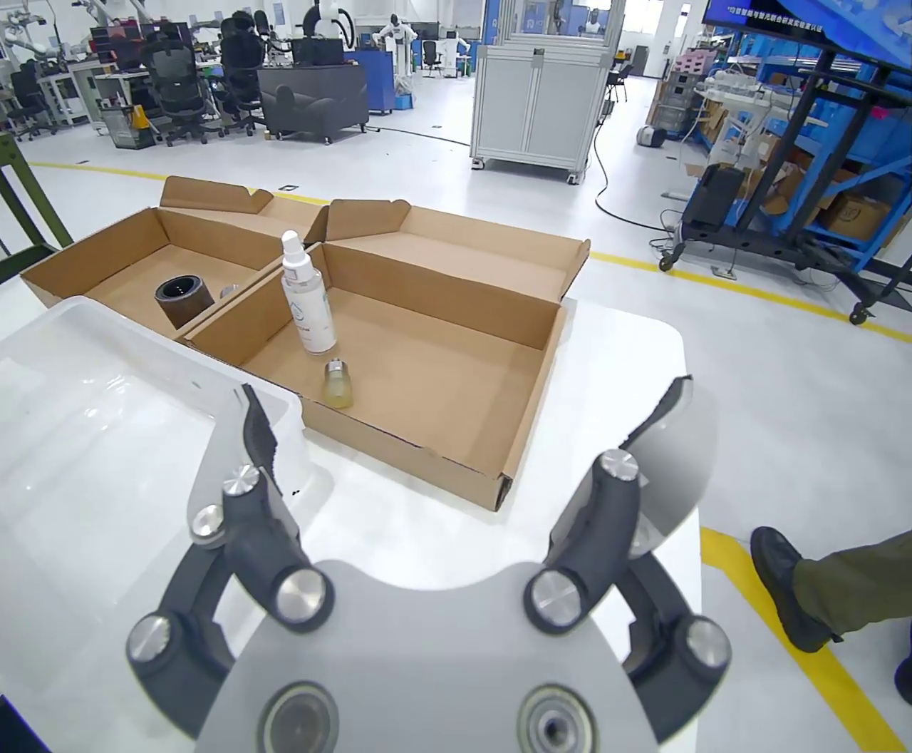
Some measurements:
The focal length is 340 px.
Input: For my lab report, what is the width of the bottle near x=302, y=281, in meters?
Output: Somewhere near 0.039 m.
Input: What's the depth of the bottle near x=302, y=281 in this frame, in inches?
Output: The camera is 12.9 in from the bottle near x=302, y=281.
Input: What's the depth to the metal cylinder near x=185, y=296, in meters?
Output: Around 0.360 m.
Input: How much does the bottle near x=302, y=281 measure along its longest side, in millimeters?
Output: That's around 134 mm.
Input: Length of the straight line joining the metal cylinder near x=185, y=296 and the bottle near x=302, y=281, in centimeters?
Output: Somewhere around 14.4 cm.
